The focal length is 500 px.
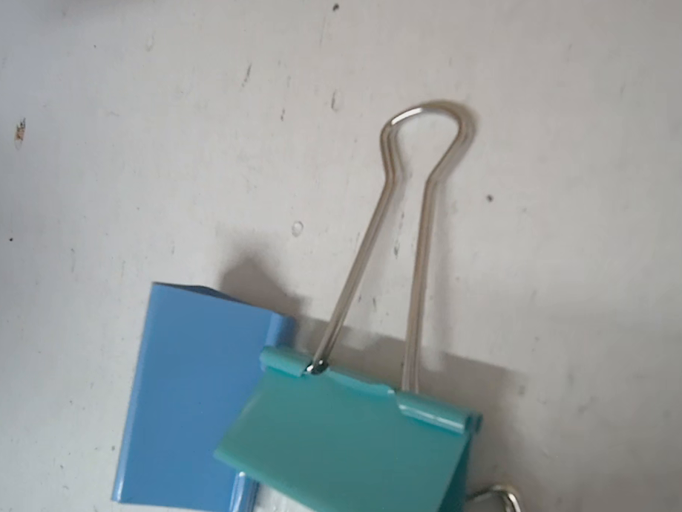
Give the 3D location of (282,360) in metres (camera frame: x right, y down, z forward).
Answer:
(-0.012, 0.021, 0.102)

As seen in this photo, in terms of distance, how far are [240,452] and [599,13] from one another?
96mm

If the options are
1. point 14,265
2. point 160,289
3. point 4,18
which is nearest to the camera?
point 160,289

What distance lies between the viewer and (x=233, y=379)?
0.351 ft

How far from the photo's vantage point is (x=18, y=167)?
198 millimetres

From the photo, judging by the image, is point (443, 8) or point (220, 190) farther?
point (220, 190)

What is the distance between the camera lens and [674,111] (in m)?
0.081

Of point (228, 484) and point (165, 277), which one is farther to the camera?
point (165, 277)

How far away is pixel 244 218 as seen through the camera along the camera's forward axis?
126 millimetres

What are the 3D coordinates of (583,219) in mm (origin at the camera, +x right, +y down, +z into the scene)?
(40, -5, 85)

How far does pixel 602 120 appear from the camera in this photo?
0.086 metres

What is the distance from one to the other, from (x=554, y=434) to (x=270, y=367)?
55 millimetres

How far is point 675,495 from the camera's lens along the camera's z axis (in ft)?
0.238

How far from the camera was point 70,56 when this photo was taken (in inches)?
7.27

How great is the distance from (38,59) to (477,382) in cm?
20.1

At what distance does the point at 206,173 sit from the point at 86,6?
0.093 m

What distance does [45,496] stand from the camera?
16.1 centimetres

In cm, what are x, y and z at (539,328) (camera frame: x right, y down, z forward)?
(3.4, 1.2, 8.6)

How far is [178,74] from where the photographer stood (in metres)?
0.148

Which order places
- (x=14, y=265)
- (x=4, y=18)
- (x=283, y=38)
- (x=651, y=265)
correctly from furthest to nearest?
1. (x=4, y=18)
2. (x=14, y=265)
3. (x=283, y=38)
4. (x=651, y=265)

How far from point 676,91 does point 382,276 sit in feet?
0.179
